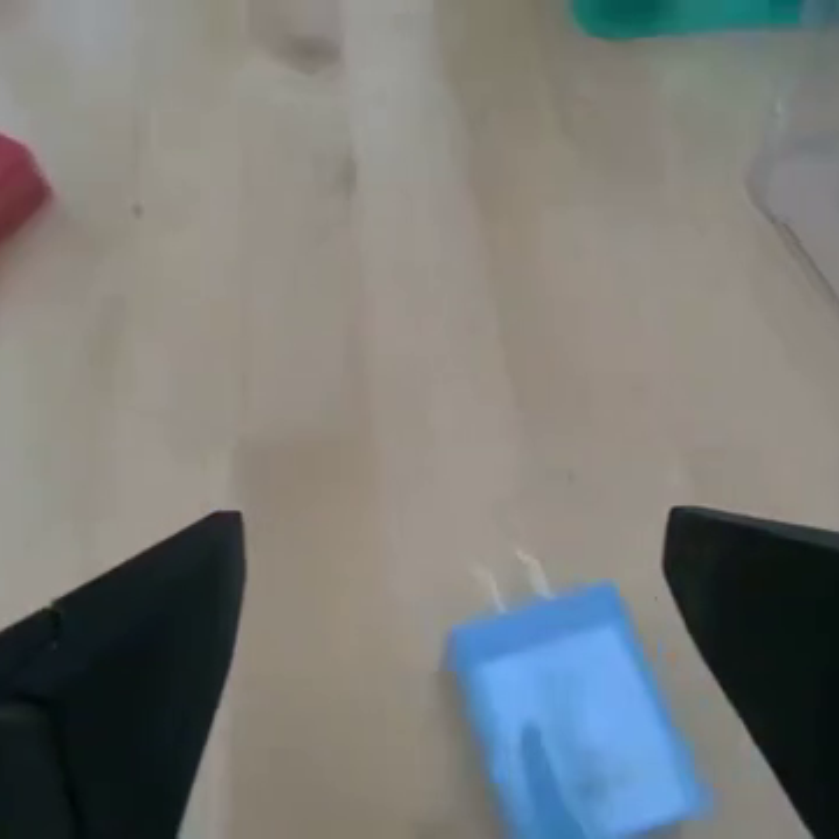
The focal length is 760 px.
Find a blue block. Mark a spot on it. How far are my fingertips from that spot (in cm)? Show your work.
Where the fingertips would meet: pixel (467, 544), depth: about 10.9 cm
Blue block: pixel (574, 744), depth: about 17.4 cm
Forward = object depth - fingertip depth = 17.4 - 10.9 = 6.5 cm
Right of the fingertips: about 3.1 cm
Down from the fingertips: about 5.7 cm
Distance = sqrt(forward^2 + right^2 + down^2) = sqrt(6.5^2 + 3.1^2 + 5.7^2) = 9.2 cm
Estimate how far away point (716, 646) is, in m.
0.09
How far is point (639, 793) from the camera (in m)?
0.17
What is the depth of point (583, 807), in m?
0.17
